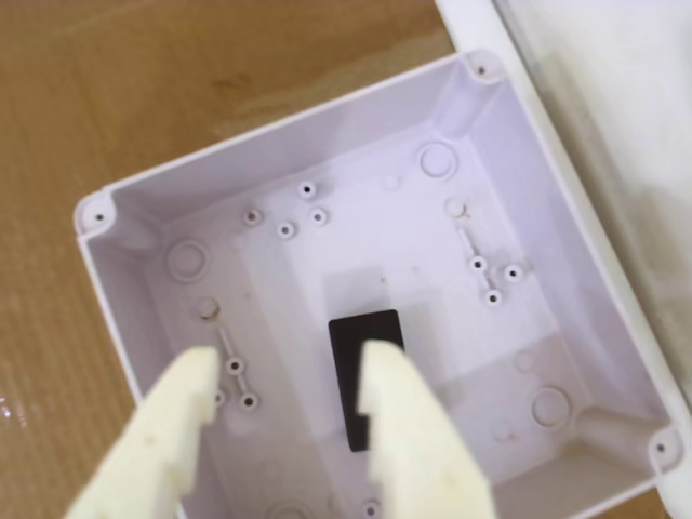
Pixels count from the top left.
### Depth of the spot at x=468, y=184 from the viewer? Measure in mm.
~279 millimetres

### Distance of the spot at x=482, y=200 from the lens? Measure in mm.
~279 millimetres

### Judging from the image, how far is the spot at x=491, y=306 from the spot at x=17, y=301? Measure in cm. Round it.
~14 centimetres

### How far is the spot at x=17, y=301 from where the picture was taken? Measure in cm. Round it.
~27 centimetres

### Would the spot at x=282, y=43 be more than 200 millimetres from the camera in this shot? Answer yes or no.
yes

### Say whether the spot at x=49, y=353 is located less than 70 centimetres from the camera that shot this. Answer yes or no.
yes

